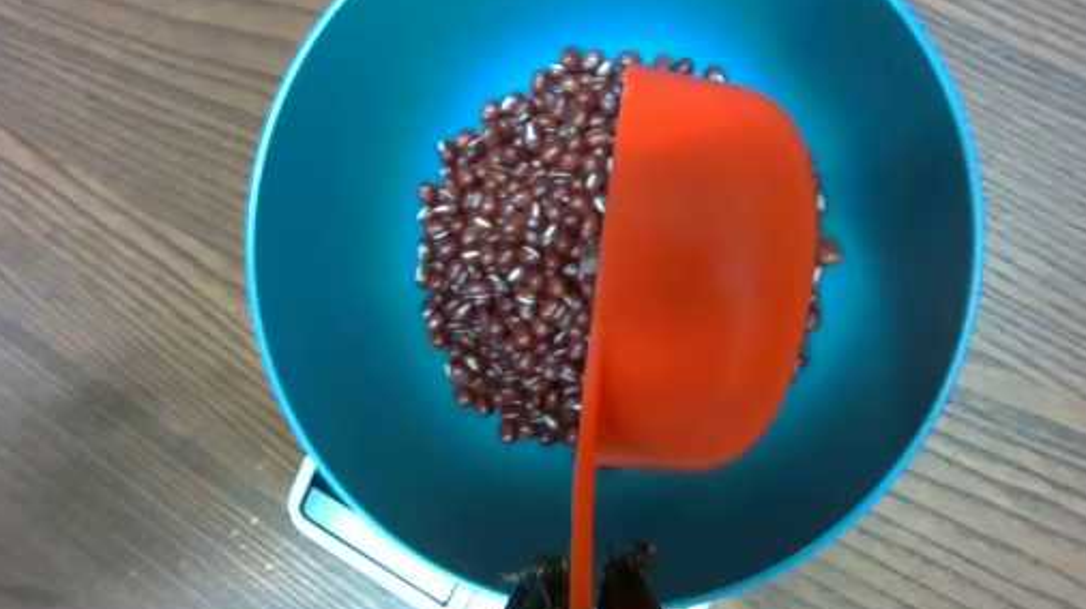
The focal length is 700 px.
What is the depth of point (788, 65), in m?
0.187
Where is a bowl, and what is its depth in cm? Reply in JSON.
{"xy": [316, 363], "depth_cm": 17.9}
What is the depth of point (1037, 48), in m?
0.233
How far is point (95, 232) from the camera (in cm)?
29.0
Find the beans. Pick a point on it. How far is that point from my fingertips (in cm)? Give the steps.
Where the fingertips would meet: at (598, 593), depth ~ 9.5 cm
Beans: at (503, 277), depth ~ 20.6 cm
Forward = object depth - fingertip depth = 20.6 - 9.5 = 11.1 cm
Right of the fingertips ~ -2.8 cm
Down from the fingertips ~ -5.3 cm
Distance = sqrt(forward**2 + right**2 + down**2) = sqrt(11.1**2 + (-2.8)**2 + (-5.3)**2) = 12.6 cm
